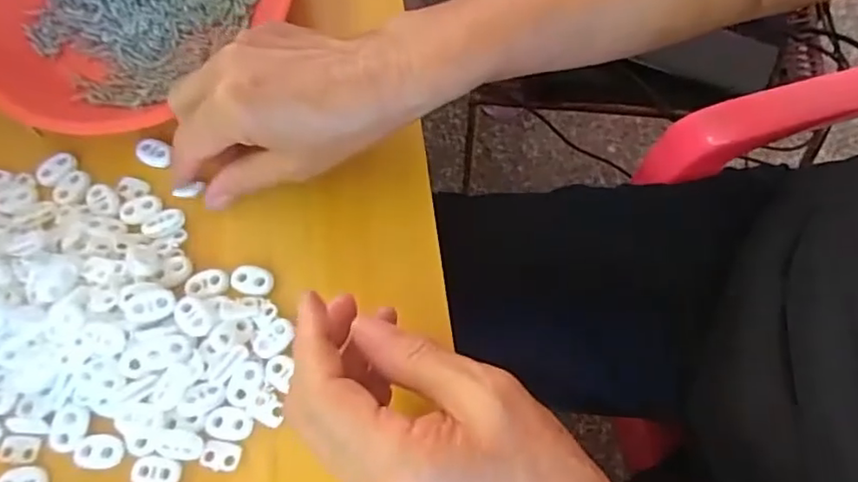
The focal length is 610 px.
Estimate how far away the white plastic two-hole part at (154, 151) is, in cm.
35.6
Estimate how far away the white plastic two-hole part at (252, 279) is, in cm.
32.4
